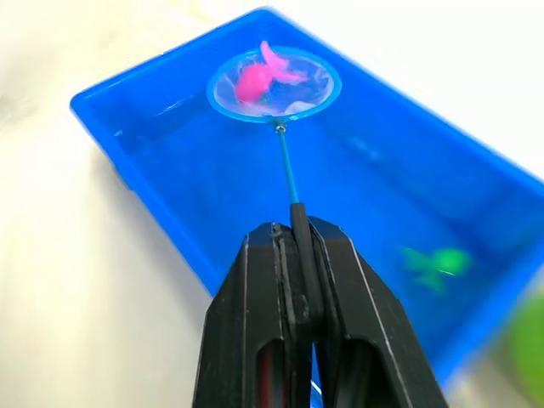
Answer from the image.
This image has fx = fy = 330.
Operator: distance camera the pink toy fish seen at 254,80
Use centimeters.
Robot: 19.4 cm
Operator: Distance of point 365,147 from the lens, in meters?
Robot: 0.258 m
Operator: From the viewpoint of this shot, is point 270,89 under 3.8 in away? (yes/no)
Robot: no
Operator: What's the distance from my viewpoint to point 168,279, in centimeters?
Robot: 23.3 cm
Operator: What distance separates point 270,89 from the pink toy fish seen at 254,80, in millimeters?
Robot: 12 mm
